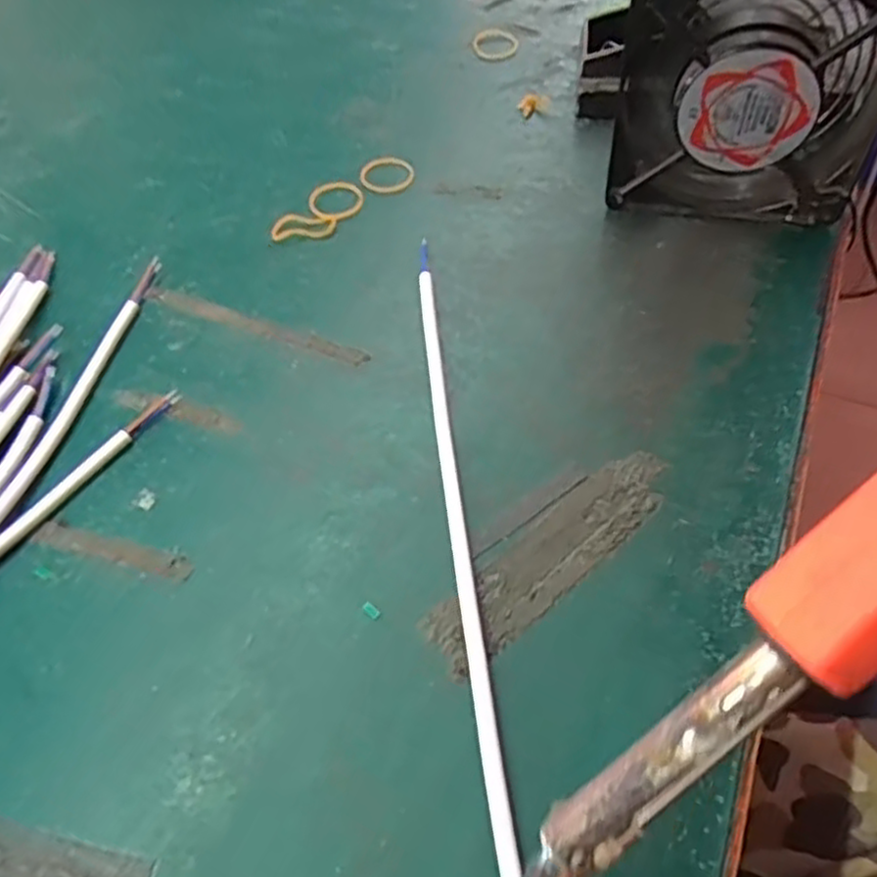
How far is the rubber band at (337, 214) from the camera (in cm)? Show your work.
Edges: (308, 200), (364, 200)
True size ≈ 3.2 cm
Apparent size = 364 − 308 = 56 px
Focal length ≈ 730 px
Distance from the camera = focal length × true size / apparent size = 730 × 3.2 / 56 = 41.7 cm
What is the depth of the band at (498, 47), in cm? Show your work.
Edges: (471, 45), (519, 45)
True size ≈ 3.3 cm
Apparent size = 519 − 471 = 48 px
Distance from the camera = focal length × true size / apparent size = 730 × 3.3 / 48 = 50.2 cm
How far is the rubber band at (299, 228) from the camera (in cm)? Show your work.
Edges: (271, 229), (337, 224)
True size ≈ 3.7 cm
Apparent size = √((337 − 271)² + (229 − 224)²) = 66 px
Distance from the camera = focal length × true size / apparent size = 730 × 3.7 / 66 = 40.9 cm
